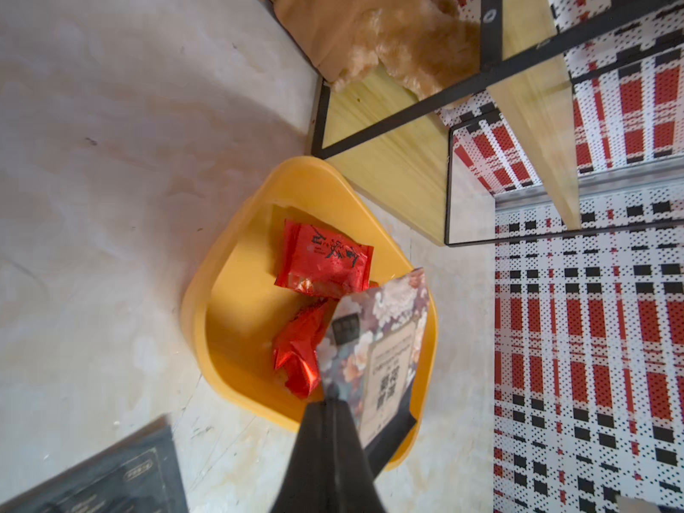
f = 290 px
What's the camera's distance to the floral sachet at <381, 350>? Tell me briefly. From the lens, the floral sachet at <381, 350> is about 11.4cm away.
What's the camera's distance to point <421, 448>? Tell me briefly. From the lens, point <421, 448> is about 40.5cm away.
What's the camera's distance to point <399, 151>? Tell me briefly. From the lens, point <399, 151> is about 39.1cm away.
